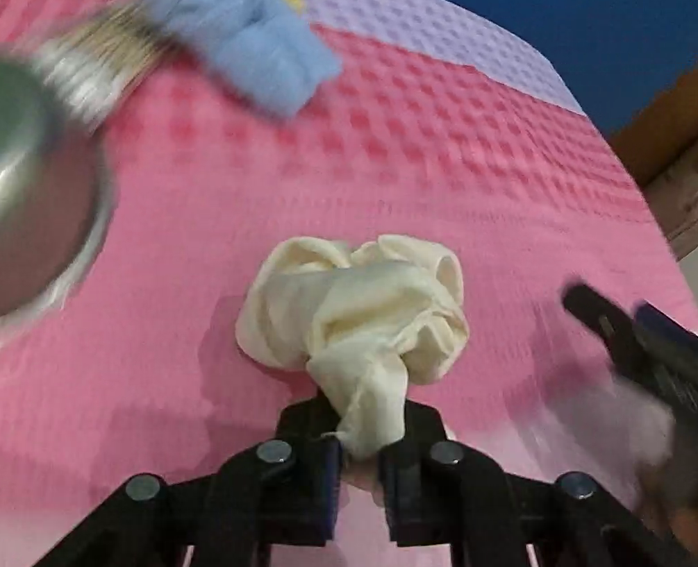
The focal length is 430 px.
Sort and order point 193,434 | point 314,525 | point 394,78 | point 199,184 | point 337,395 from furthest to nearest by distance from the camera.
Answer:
point 394,78 → point 199,184 → point 193,434 → point 337,395 → point 314,525

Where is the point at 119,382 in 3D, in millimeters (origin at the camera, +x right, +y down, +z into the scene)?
(-72, 32, 119)

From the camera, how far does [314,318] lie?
0.10 meters

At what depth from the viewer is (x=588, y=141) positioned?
15.11 inches

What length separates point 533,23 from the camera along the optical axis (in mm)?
480

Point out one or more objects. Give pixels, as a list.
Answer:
- blue towel (241, 32)
- swabs (102, 67)

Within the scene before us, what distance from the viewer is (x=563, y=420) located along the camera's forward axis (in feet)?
0.62

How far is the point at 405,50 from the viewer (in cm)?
29.9

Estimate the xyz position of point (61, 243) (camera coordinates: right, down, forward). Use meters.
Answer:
(-0.098, -0.012, 0.122)

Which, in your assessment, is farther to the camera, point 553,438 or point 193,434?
point 553,438

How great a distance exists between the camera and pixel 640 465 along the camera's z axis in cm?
19.4

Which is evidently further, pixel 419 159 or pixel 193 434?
pixel 419 159

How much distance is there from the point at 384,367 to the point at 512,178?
226 millimetres

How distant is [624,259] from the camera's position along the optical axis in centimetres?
29.2

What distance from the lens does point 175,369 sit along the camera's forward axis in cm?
12.9

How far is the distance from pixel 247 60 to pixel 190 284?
4.63 inches

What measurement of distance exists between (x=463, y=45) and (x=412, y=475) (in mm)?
400

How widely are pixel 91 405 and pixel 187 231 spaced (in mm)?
74
